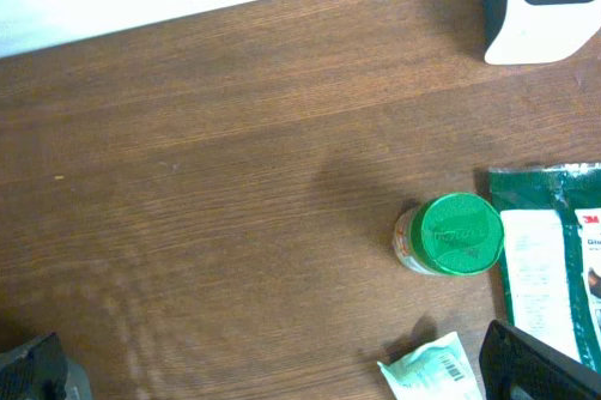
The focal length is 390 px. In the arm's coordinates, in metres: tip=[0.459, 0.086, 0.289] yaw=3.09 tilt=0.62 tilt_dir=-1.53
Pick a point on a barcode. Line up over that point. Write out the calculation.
Barcode: at (455, 373)
Where the gripper would land: (280, 298)
Error right in the picture ≈ 0.154 m
Error up in the picture ≈ -0.062 m
Picture right, in the arm's axes = (cos(yaw), sin(yaw)) = (cos(3.09), sin(3.09)) = (-0.999, 0.052)
Picture up, in the arm's axes = (-sin(yaw), cos(yaw)) = (-0.052, -0.999)
Move = error right × picture right + error up × picture up = 0.154 × (-0.999, 0.052) + (-0.062) × (-0.052, -0.999) = (-0.151, 0.070) m
New position = tip + move = (0.459, 0.086) + (-0.151, 0.070) = (0.308, 0.156) m
Distance to move = √((-0.151)² + 0.070²) = 0.166 m
Already lined up (within 0.02 m)? 0.166 ≥ 0.02, so no
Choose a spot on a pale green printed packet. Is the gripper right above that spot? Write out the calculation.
Pale green printed packet: at (431, 377)
Where the gripper would land: (280, 298)
Error right in the picture ≈ 0.133 m
Error up in the picture ≈ -0.066 m
Picture right, in the arm's axes = (cos(yaw), sin(yaw)) = (cos(3.09), sin(3.09)) = (-0.999, 0.052)
Picture up, in the arm's axes = (-sin(yaw), cos(yaw)) = (-0.052, -0.999)
Move = error right × picture right + error up × picture up = 0.133 × (-0.999, 0.052) + (-0.066) × (-0.052, -0.999) = (-0.129, 0.073) m
New position = tip + move = (0.459, 0.086) + (-0.129, 0.073) = (0.330, 0.159) m
Distance to move = √((-0.129)² + 0.073²) = 0.148 m
Lined up (within 0.02 m)? 0.148 ≥ 0.02, so no
